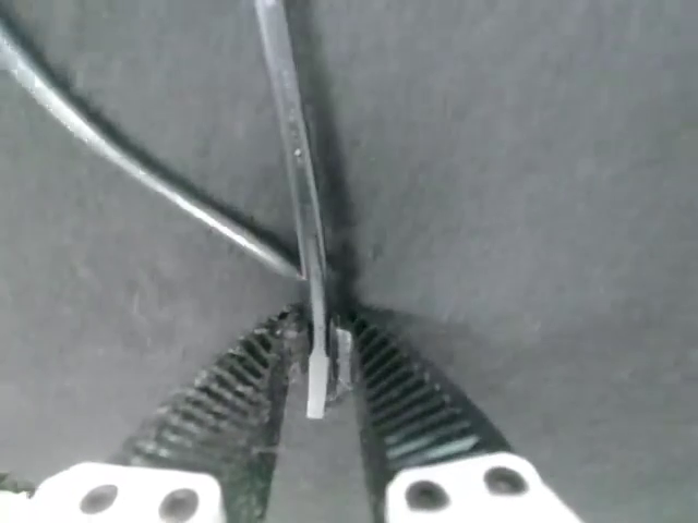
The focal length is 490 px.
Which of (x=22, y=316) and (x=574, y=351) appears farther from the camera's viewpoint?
(x=22, y=316)

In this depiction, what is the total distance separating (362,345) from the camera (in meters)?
0.111

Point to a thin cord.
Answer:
(292, 153)

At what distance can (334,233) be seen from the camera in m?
0.106

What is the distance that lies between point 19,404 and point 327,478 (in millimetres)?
112

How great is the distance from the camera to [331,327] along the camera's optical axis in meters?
0.118

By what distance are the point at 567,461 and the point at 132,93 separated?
136mm

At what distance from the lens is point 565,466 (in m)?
0.132

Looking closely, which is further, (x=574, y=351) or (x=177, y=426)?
(x=574, y=351)

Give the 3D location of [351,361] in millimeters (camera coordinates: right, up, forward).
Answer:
(2, -25, 114)

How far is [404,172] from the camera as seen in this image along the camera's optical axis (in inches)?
3.71

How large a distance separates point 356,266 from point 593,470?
8.5 cm

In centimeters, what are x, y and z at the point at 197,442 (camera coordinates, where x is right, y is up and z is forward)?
(-2.5, -3.2, 8.6)

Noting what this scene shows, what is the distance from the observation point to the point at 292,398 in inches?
5.51

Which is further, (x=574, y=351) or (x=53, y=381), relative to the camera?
(x=53, y=381)

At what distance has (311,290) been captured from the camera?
11.2 centimetres

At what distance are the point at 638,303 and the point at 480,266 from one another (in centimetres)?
3.1

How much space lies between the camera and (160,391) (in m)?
0.152
